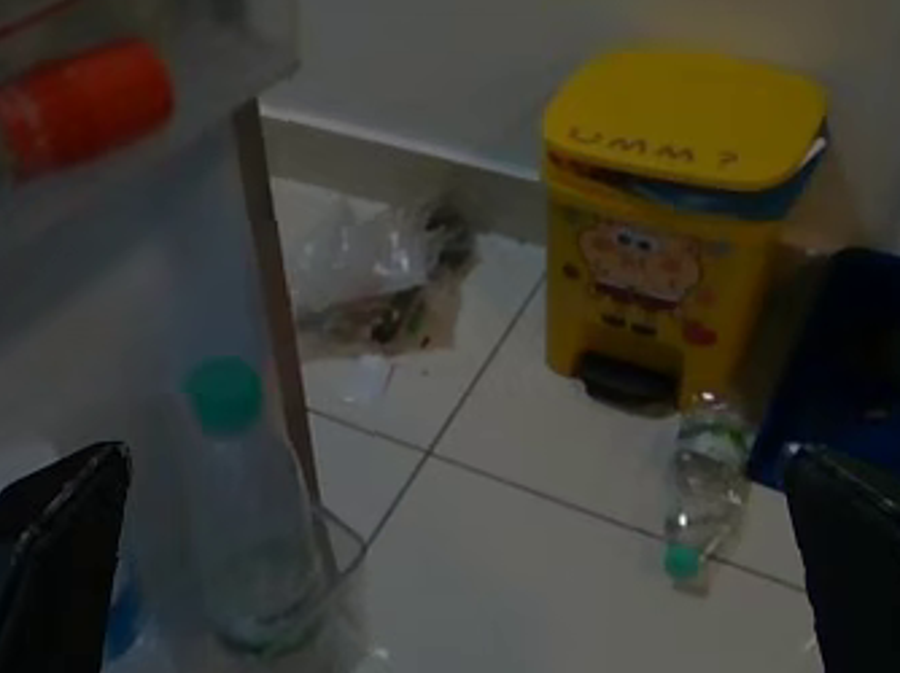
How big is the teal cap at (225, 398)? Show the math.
Real size ≈ 3.0 cm
Edge pixels: (225, 359), (225, 434)
Apparent size = 434 − 359 = 75 px
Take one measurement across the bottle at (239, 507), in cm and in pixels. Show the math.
Real size ≈ 5.0 cm
Edge pixels: (191, 517), (305, 494)
Apparent size = √((305 − 191)² + (517 − 494)²) = 116 px
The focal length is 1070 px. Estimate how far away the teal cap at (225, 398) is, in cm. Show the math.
Distance = focal length × real size / apparent size = 1070 × 3.0 / 75 = 42.8 cm
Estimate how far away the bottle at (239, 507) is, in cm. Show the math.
Distance = focal length × real size / apparent size = 1070 × 5.0 / 116 = 46.1 cm
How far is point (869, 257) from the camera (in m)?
1.073
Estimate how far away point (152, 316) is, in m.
0.426
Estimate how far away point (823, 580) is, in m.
0.099
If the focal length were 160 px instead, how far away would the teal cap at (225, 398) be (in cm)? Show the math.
Distance = focal length × real size / apparent size = 160 × 3.0 / 75 = 6.4 cm
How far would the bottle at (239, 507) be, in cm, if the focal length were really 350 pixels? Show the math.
Distance = focal length × real size / apparent size = 350 × 5.0 / 116 = 15.1 cm
